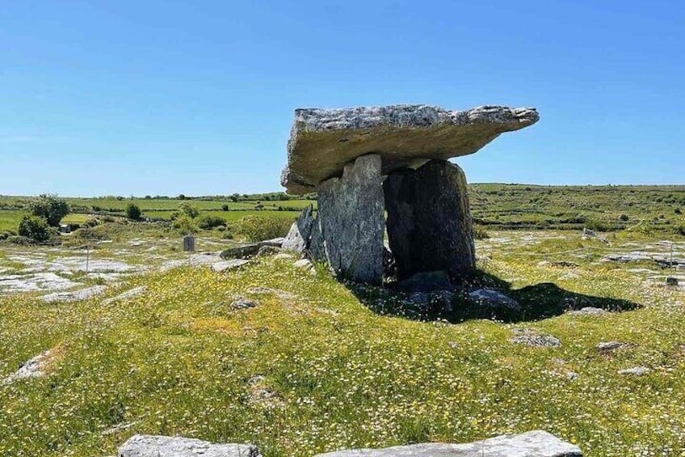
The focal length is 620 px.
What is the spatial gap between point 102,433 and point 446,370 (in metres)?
6.06

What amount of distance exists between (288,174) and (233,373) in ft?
41.9

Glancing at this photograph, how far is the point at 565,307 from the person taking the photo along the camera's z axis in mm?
18062

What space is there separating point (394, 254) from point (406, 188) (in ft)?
8.89

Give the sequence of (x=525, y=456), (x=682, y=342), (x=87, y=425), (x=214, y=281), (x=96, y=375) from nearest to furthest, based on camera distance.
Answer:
(x=525, y=456) → (x=87, y=425) → (x=96, y=375) → (x=682, y=342) → (x=214, y=281)

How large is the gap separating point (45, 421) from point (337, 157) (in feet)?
42.0

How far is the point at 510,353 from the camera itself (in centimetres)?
1309

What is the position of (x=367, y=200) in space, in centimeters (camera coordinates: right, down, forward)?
(82, -91, 2055)

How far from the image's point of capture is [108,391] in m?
11.1

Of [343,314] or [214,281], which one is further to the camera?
[214,281]

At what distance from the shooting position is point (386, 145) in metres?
20.2

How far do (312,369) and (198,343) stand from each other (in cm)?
307

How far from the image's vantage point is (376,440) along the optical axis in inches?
338

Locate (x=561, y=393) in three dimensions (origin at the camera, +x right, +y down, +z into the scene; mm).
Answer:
(3787, 2845, 10656)

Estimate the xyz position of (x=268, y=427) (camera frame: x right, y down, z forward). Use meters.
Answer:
(-1.11, 2.99, 9.28)

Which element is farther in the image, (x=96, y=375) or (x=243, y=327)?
(x=243, y=327)

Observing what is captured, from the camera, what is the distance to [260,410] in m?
9.93

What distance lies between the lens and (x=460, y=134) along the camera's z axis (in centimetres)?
2033

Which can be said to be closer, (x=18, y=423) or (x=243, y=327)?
(x=18, y=423)

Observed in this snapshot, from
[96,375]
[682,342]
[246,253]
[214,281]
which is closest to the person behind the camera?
[96,375]

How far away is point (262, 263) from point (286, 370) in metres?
11.3

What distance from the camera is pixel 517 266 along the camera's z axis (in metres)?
27.5

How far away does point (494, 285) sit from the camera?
22.0 metres
